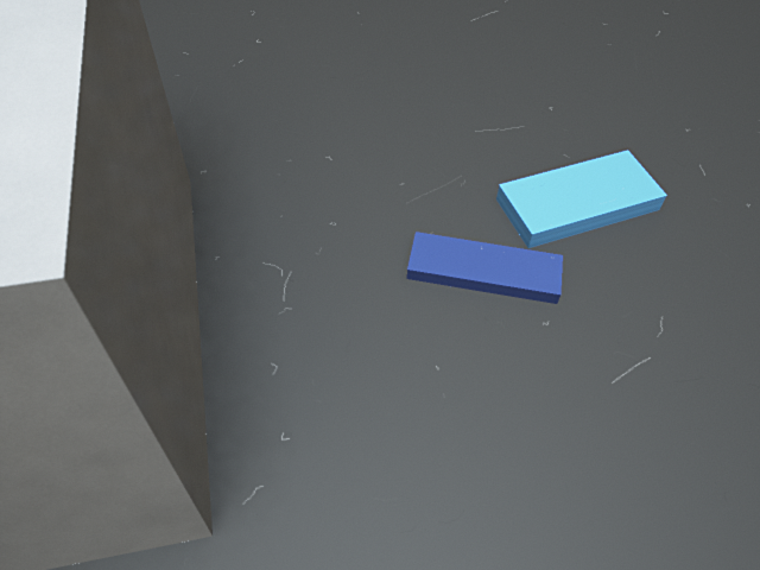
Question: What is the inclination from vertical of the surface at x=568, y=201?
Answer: Approximately 90 degrees

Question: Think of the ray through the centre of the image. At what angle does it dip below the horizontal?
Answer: Approximately 53 degrees

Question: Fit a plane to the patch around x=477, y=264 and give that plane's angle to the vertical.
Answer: Approximately 90 degrees

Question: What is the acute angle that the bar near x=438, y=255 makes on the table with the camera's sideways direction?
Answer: Approximately 11 degrees

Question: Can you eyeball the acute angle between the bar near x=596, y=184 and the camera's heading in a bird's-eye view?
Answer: Approximately 68 degrees

